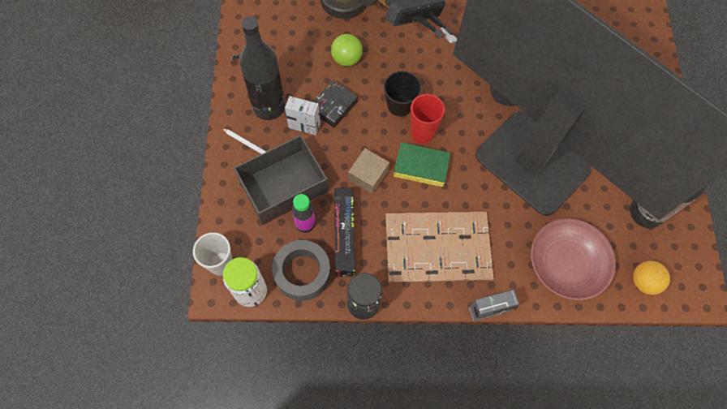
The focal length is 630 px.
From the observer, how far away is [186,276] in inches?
82.59

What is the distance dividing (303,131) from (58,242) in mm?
1179

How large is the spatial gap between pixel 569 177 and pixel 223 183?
762 millimetres

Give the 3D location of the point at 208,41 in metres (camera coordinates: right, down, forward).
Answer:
(-0.601, -0.630, 2.439)

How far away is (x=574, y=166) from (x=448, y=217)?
12.23 inches

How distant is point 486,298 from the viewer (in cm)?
122.1

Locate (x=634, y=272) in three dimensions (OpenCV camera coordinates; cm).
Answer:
(55.6, 13.9, 129.1)

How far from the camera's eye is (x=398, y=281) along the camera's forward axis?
51.37 inches

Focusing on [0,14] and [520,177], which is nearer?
[520,177]

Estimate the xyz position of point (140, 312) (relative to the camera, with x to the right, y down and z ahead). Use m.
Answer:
(-0.725, 0.352, 2.050)

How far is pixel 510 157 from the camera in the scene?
4.607ft

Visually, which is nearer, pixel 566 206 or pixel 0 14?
pixel 566 206

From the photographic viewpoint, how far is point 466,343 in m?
2.04

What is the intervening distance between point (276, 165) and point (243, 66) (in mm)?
234

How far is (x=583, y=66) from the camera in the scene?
107.1cm

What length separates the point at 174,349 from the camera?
2.01m

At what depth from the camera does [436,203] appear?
137.1cm

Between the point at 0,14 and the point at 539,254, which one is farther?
the point at 0,14

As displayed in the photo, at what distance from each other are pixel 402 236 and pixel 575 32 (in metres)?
0.53

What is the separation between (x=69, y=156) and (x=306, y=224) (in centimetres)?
135.3

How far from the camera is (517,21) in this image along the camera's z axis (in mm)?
1116
